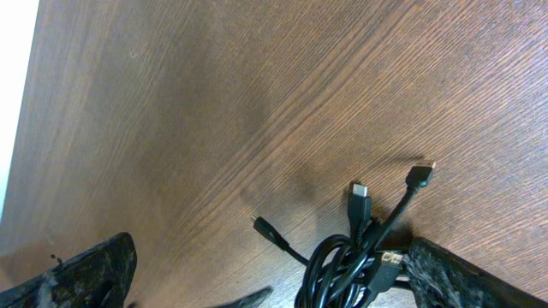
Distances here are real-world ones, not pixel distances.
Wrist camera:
how far point (199, 220) from point (382, 269)
Tell me briefly.
Somewhere around 268 millimeters.
how far point (227, 40) from point (420, 28)
Tell me briefly.
Somewhere around 177 millimeters.
how far point (434, 94) from point (131, 67)
Tell me briefly.
Somewhere around 348 millimeters.
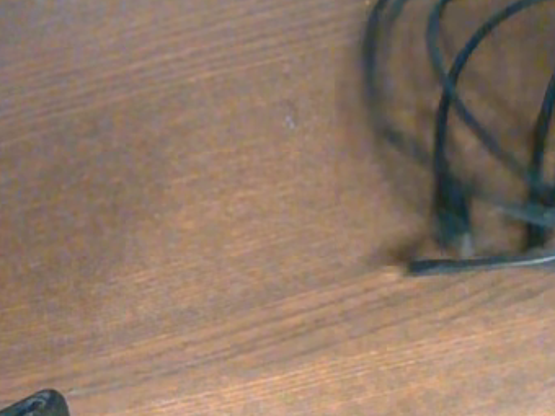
how far point (152, 330) from point (244, 80)
Tell me briefly.
Somewhere around 154 millimeters.
how far point (526, 380) from point (521, 64)
Tell me briefly.
Somewhere around 172 millimeters.
how far point (195, 121) from point (103, 390)
Tell me briefly.
Somewhere around 162 millimeters.
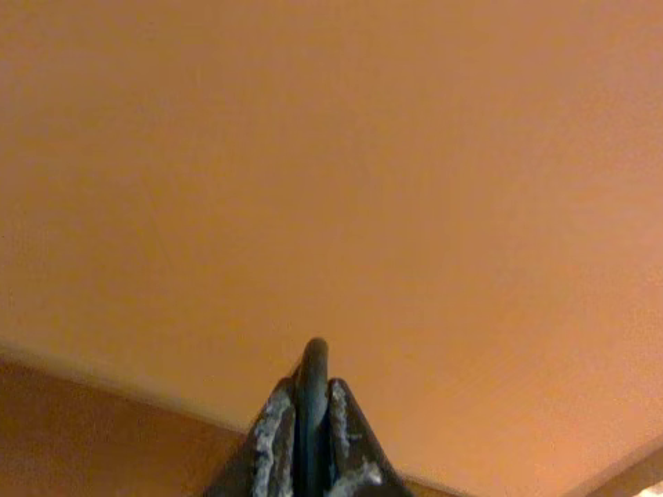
how far point (254, 474) from point (379, 111)
Tell me briefly.
Somewhere around 282 millimeters.
how far point (64, 229) from point (339, 174)
Tell me briefly.
Somewhere around 253 millimeters.
how far point (446, 278) from point (235, 275)
Tell me briefly.
Somewhere around 185 millimeters.
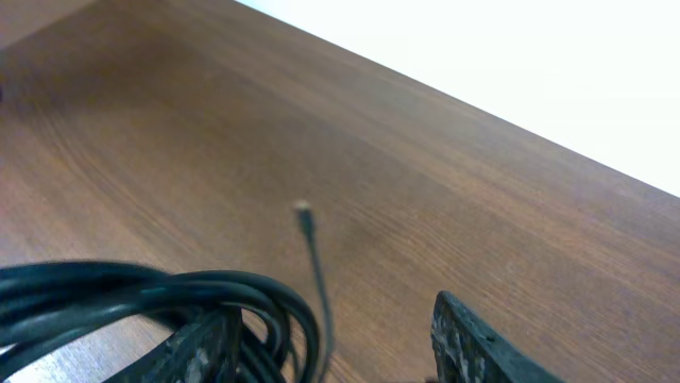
how far point (410, 57) from point (362, 230)
Tell me briefly.
Somewhere around 279 millimeters.
how far point (106, 160) from point (232, 199)
Tell me briefly.
Somewhere around 204 millimeters.
how far point (385, 133) from point (417, 262)
Tell me briefly.
Somewhere around 189 millimeters.
